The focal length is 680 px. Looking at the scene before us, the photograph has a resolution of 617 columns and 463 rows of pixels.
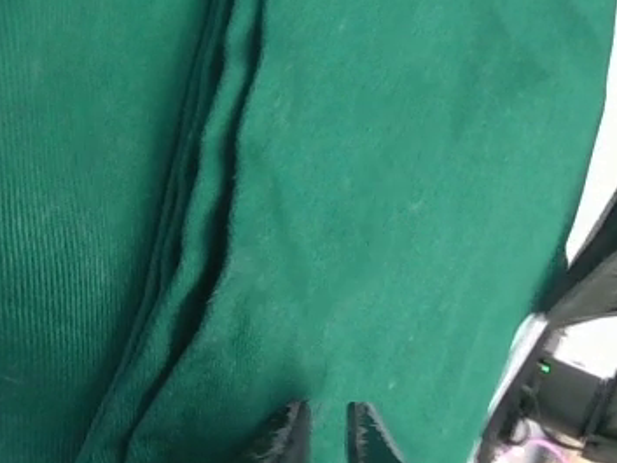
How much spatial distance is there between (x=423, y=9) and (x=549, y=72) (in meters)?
0.084

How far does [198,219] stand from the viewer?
115mm

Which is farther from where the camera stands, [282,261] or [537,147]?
[537,147]

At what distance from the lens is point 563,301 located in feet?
0.949

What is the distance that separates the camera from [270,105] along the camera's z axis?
0.123 meters

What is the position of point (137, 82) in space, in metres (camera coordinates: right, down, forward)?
(-0.026, -0.023, 0.110)

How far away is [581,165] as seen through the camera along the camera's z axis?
0.273 metres

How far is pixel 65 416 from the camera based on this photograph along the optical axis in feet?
0.373

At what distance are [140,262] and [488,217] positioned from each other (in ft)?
0.445

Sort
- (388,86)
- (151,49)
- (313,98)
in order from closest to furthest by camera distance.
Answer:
(151,49)
(313,98)
(388,86)

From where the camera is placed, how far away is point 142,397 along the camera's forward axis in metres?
0.115

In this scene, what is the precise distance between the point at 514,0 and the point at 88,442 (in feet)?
0.525

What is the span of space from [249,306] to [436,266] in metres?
0.086

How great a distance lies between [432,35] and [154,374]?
0.103 metres

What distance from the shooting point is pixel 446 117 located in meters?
0.181

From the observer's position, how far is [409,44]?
158 mm

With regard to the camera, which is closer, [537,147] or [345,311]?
[345,311]

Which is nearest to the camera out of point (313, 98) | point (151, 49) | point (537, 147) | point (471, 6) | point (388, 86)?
point (151, 49)

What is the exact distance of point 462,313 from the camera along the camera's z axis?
8.87 inches

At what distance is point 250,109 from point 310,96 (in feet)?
0.059

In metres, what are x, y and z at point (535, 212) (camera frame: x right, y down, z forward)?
(0.086, -0.007, 0.253)

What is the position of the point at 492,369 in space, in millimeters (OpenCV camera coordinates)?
(74, 56, 268)

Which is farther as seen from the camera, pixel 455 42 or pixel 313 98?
pixel 455 42
